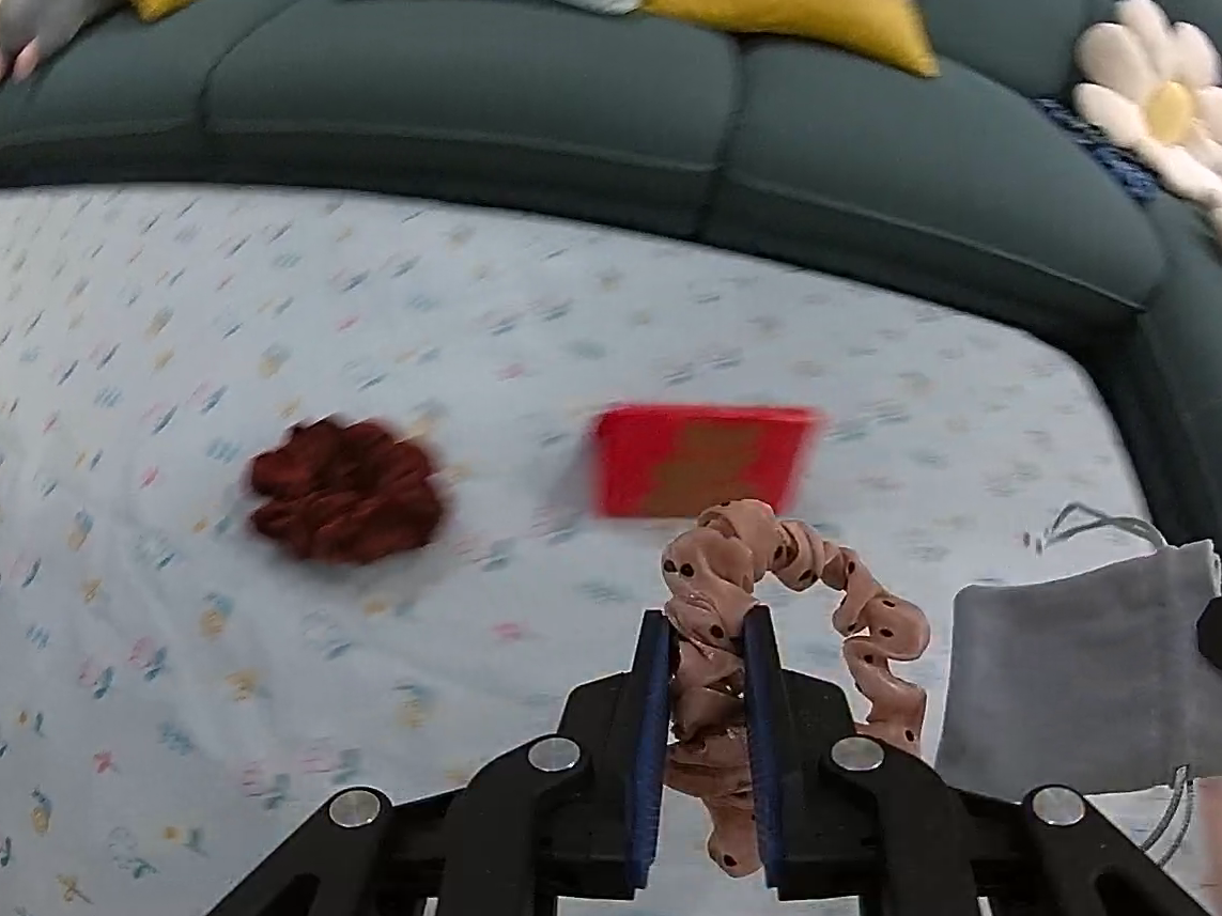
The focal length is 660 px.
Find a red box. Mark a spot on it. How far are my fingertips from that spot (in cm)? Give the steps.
Where the fingertips would meet: at (704, 628), depth ≈ 13.1 cm
Red box: at (663, 460), depth ≈ 27.2 cm
Forward = object depth − fingertip depth = 27.2 − 13.1 = 14.1 cm
Right of the fingertips ≈ -1.7 cm
Down from the fingertips ≈ -3.3 cm
Distance = √(forward² + right² + down²) = √(14.1² + (-1.7)² + (-3.3)²) = 14.6 cm
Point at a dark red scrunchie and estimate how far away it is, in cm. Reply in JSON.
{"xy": [349, 493], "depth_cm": 23.9}
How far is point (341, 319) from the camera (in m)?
0.312
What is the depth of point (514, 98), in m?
0.651
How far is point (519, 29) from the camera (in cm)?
65.8
